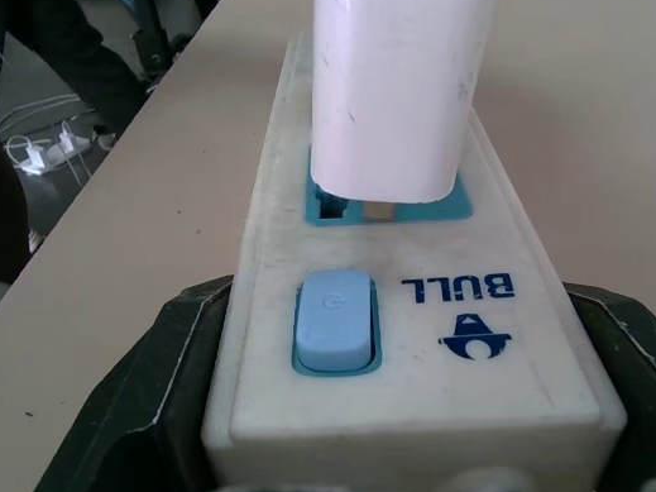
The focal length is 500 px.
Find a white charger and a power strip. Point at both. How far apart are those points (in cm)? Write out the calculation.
White charger: pixel (397, 60), depth ≈ 6.5 cm
Power strip: pixel (407, 357), depth ≈ 7.0 cm
Gap in the image plane ≈ 4.0 cm
Depth gap = 7.0 − 6.5 = 0.5 cm
Total distance = √(gap in the image plane² + depth gap²) = √(4.0² + 0.5²) = 4.0 cm
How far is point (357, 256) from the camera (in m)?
0.085
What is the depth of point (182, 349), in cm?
6.9
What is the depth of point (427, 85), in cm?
6.7
